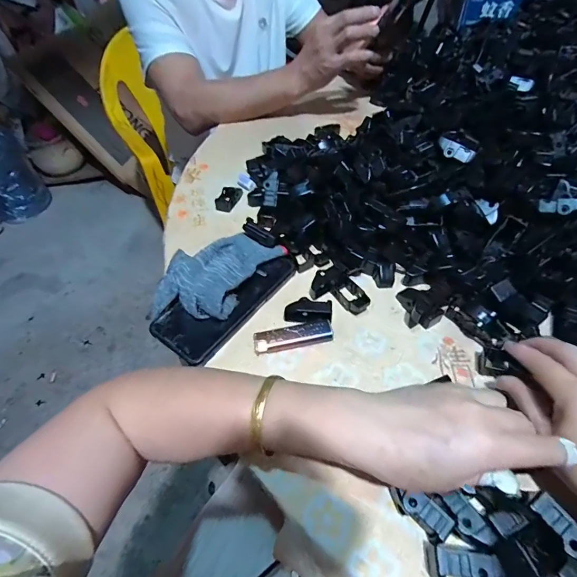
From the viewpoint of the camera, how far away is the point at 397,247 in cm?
40.1

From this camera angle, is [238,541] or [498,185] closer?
[498,185]

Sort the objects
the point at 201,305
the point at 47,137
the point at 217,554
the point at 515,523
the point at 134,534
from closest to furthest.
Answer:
the point at 515,523, the point at 201,305, the point at 217,554, the point at 134,534, the point at 47,137

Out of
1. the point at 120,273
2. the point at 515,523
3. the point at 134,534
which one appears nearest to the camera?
the point at 515,523

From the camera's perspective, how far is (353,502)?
272mm

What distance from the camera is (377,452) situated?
0.219 m

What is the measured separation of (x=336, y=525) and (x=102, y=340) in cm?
135.0

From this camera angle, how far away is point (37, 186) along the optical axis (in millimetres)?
2021

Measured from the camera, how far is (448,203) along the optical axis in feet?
1.268

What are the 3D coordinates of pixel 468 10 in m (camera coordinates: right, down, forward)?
(0.382, -0.589, 0.754)

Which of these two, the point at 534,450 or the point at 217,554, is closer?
the point at 534,450

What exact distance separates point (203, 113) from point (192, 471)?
92.9 cm

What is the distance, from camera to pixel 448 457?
20.9 cm

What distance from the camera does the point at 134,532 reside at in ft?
3.070

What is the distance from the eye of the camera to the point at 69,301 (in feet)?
4.879

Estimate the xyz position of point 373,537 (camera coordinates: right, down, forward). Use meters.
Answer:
(0.062, 0.181, 0.259)

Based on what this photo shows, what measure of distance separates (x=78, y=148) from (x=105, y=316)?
1295 millimetres

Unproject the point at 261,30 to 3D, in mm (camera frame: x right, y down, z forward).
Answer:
(-66, -641, 886)

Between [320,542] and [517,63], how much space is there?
1.862 feet

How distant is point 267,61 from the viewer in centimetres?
93.4

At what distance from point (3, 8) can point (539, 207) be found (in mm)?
2770

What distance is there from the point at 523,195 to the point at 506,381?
0.681 feet

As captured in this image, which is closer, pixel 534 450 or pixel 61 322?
pixel 534 450
